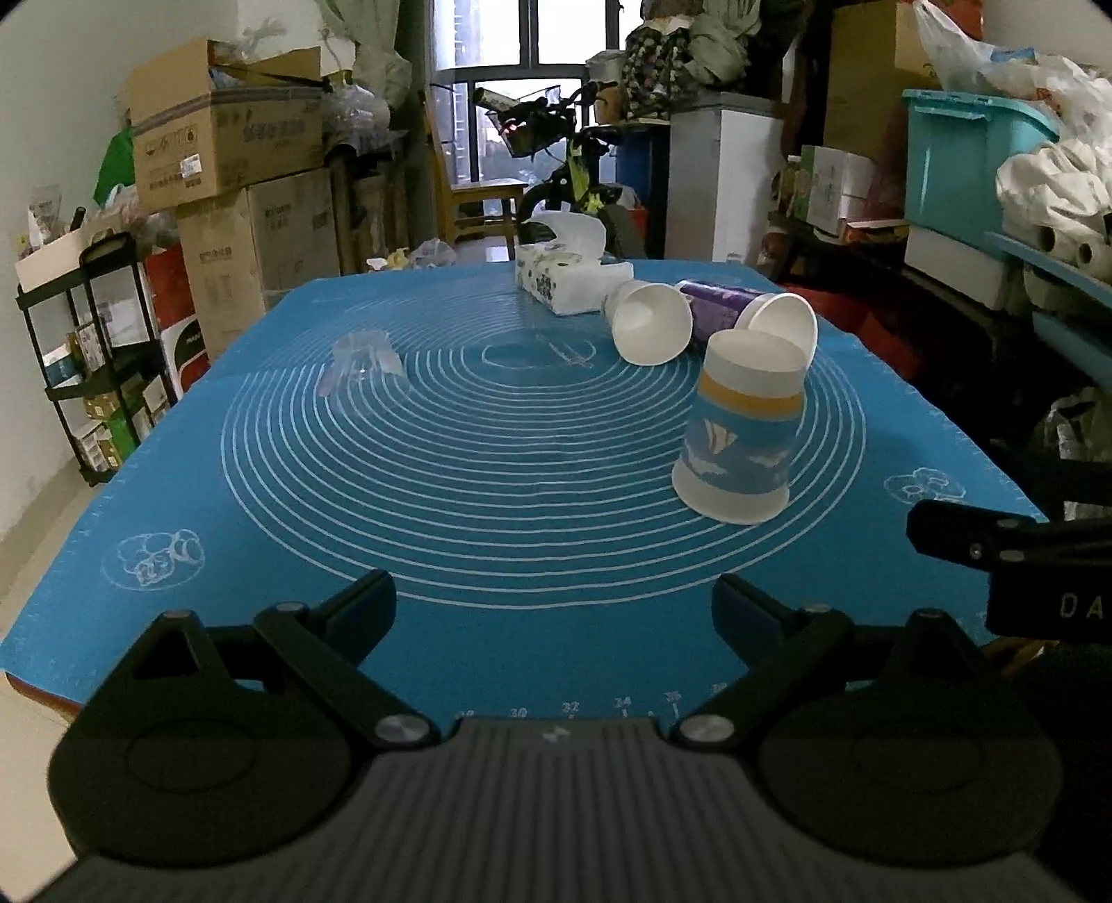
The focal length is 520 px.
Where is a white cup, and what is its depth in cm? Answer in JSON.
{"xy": [650, 321], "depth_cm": 39.7}
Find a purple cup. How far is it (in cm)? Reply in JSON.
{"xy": [716, 305], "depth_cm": 37.9}
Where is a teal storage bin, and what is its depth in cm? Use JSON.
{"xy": [959, 183], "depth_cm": 58.9}
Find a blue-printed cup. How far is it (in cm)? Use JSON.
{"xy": [731, 474], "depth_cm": 24.8}
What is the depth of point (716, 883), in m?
0.035
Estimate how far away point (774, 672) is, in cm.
7.2
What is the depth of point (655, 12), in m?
1.926
